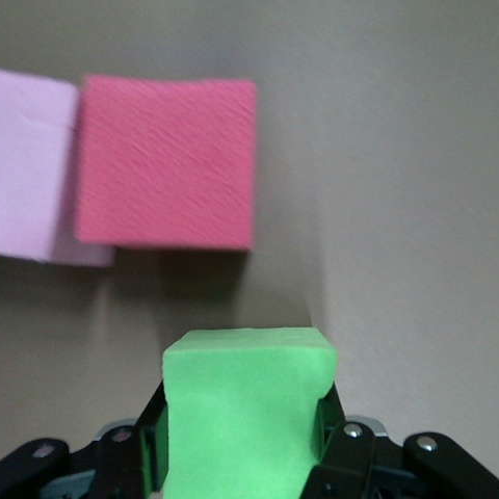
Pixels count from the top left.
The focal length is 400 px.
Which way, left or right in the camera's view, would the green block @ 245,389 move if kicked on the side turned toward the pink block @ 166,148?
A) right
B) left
A)
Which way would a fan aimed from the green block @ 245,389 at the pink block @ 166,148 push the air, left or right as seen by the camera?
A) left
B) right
A)
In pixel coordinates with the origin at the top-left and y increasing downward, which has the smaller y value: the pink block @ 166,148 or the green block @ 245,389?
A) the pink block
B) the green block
A)
